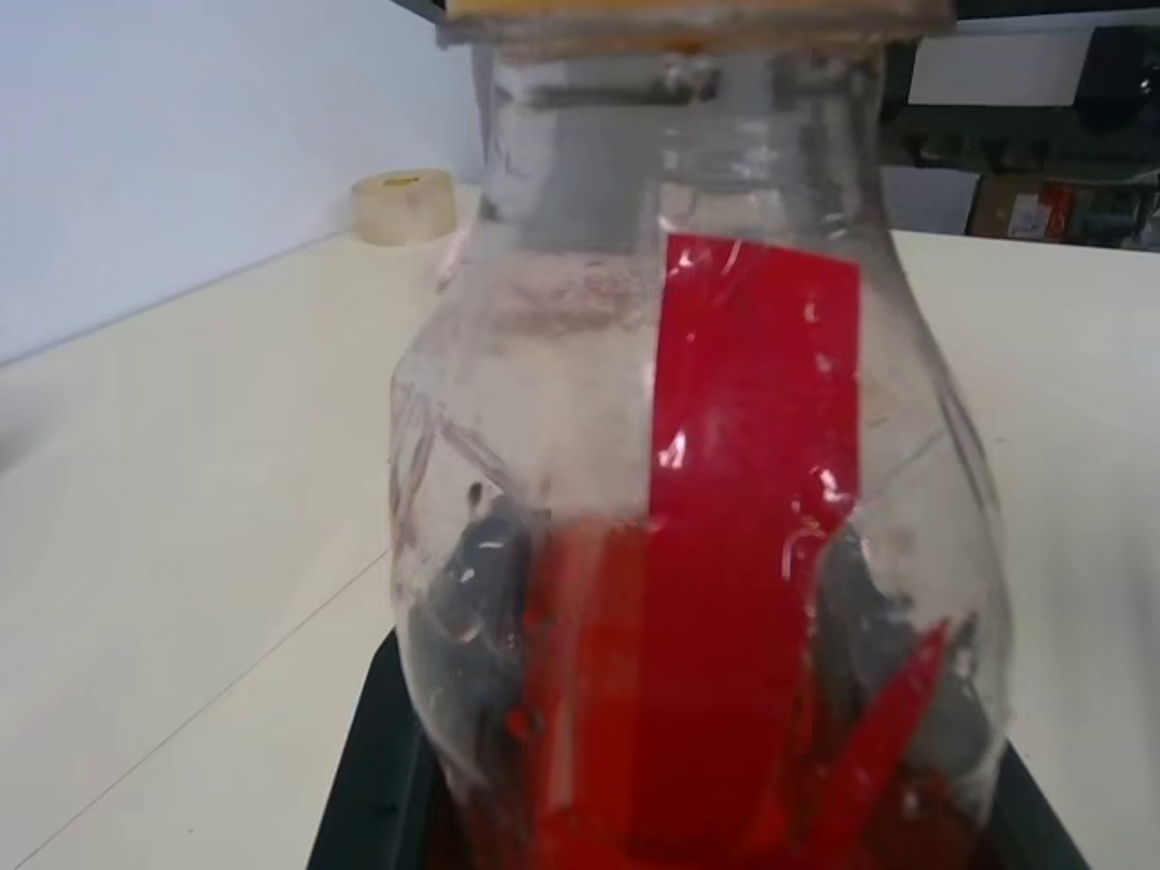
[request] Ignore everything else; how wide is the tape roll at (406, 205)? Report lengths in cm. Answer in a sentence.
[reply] The width across the tape roll at (406, 205) works out to 10.2 cm.
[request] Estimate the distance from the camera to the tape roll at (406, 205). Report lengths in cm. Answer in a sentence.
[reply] From the lens, the tape roll at (406, 205) is about 68.6 cm away.
